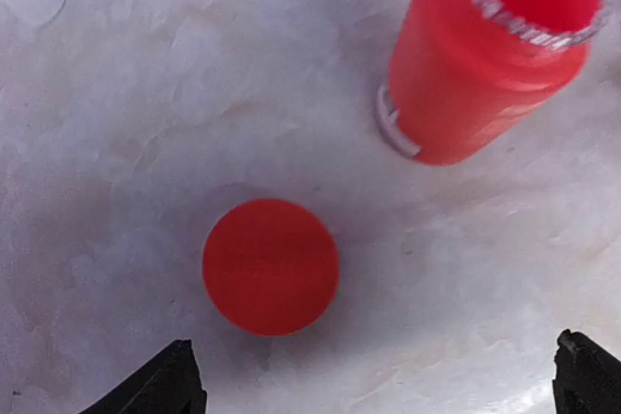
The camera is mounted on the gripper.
To set a block down between the orange bottle near 505,12 and the cap near 271,256 in the image, which side of the cap near 271,256 should it go on, left or right? Format: JSON Answer: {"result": "right"}
Keeping the cap near 271,256 visible while masking the orange bottle near 505,12, from which side of the image should a card slide in: right or left? Format: JSON Answer: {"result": "right"}
If the gripper always grabs whichever remaining object is closest to the camera, would it grab the cap near 271,256 earlier than the orange bottle near 505,12? Format: JSON Answer: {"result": "no"}
In a re-render with exponential distance fog, which would show weaker contrast, the cap near 271,256 or the orange bottle near 505,12? Format: JSON Answer: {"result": "the cap"}
